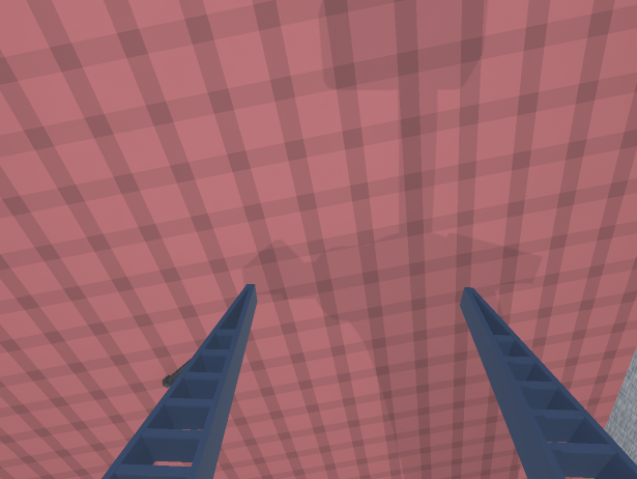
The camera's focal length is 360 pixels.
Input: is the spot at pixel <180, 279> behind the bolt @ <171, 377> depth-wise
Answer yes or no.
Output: no
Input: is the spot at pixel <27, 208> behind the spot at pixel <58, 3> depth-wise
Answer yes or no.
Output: yes
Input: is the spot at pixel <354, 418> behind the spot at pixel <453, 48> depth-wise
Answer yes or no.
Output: yes
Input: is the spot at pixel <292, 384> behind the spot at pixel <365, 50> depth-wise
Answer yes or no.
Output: yes
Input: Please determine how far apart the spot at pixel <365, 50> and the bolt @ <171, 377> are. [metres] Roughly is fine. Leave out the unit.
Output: 0.21
